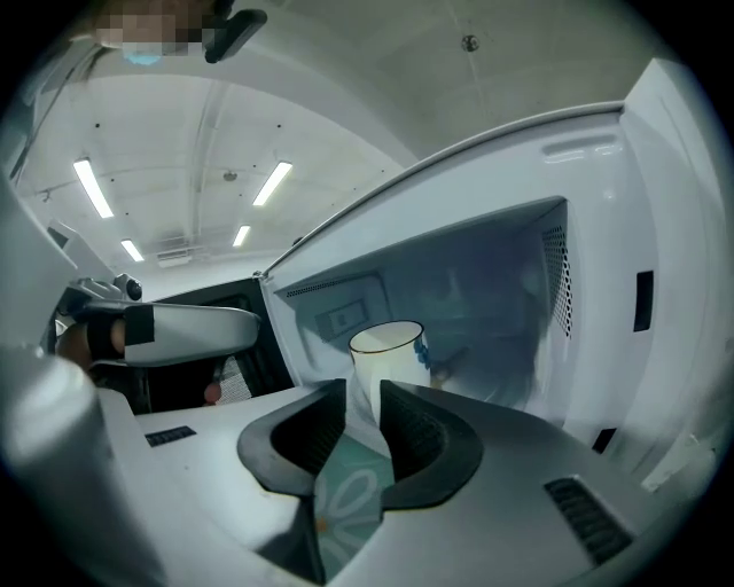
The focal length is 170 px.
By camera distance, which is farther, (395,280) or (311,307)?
(395,280)

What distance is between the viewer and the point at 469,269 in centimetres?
28.4

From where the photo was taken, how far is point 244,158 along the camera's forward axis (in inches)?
83.56

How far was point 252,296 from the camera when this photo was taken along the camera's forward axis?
212 millimetres

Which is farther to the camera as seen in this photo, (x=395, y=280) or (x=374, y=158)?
(x=374, y=158)

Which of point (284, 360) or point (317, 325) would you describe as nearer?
point (284, 360)

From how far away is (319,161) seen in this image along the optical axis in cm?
281.9

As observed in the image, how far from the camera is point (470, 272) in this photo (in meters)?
0.28

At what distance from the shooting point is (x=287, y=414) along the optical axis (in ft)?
0.19

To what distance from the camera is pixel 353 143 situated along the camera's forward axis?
259.7 cm

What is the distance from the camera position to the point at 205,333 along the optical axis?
2.84 inches

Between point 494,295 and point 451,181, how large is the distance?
0.28 meters

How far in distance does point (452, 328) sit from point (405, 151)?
1908mm

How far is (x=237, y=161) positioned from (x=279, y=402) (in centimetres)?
370.9

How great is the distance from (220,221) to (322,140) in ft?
10.41

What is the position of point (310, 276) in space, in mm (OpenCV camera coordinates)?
(-50, -16, 156)

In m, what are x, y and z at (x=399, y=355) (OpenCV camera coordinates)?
(0.029, 0.051, 0.137)

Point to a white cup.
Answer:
(388, 350)
